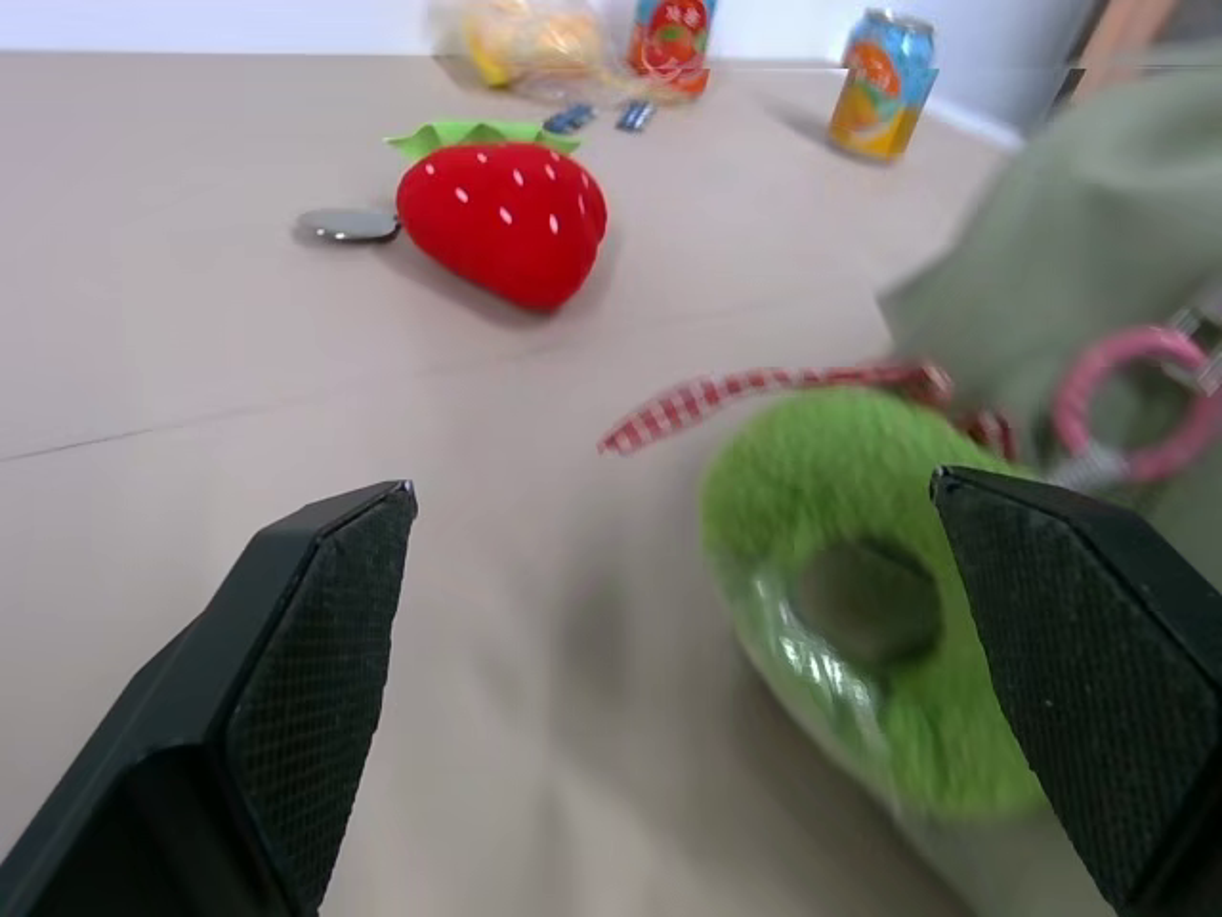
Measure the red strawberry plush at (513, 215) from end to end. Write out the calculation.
True size ≈ 8.2 cm
Endpoints: (415, 165), (595, 258)
Size in pixels = √((595 - 415)² + (258 - 165)²) = 203 px
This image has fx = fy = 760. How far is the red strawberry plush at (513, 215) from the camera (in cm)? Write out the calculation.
Distance from the camera = focal length × true size / size in pixels = 760 × 8.2 / 203 = 30.7 cm
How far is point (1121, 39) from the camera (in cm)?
105.7
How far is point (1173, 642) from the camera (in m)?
0.061
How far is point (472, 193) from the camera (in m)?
0.300
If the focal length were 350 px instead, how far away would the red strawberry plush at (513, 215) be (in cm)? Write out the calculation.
Distance from the camera = focal length × true size / size in pixels = 350 × 8.2 / 203 = 14.1 cm
